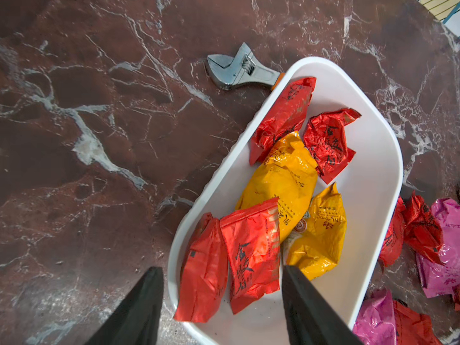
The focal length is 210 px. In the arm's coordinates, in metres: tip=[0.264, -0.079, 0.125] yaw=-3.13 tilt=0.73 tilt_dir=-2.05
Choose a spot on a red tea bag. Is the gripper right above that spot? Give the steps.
Red tea bag: at (204, 271)
Spot straight below the gripper: (199, 254)
Error right in the image ≈ 0.004 m
Error up in the image ≈ -0.011 m
Image right, in the arm's axes = (cos(yaw), sin(yaw)) = (cos(-3.13), sin(-3.13)) = (-1.000, -0.012)
Image up, in the arm's axes = (-sin(yaw), cos(yaw)) = (0.012, -1.000)
Move = error right · image right + error up · image up = 0.004 · (-1.000, -0.012) + (-0.011) · (0.012, -1.000) = (-0.004, 0.011) m
New position = tip + move = (0.264, -0.079) + (-0.004, 0.011) = (0.260, -0.068) m
Distance to move = √((-0.004)² + 0.011²) = 0.012 m
Lined up (within 0.02 m)? 0.012 < 0.02, so yes
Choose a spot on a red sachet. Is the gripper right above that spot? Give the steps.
Red sachet: at (284, 119)
Spot straight below the gripper: (199, 254)
Error right in the image ≈ 0.084 m
Error up in the image ≈ 0.094 m
Image right, in the arm's axes = (cos(yaw), sin(yaw)) = (cos(-3.13), sin(-3.13)) = (-1.000, -0.012)
Image up, in the arm's axes = (-sin(yaw), cos(yaw)) = (0.012, -1.000)
Move = error right · image right + error up · image up = 0.084 · (-1.000, -0.012) + 0.094 · (0.012, -1.000) = (-0.083, -0.095) m
New position = tip + move = (0.264, -0.079) + (-0.083, -0.095) = (0.181, -0.174) m
Distance to move = √((-0.083)² + (-0.095)²) = 0.126 m
Lined up (within 0.02 m)? 0.126 ≥ 0.02, so no
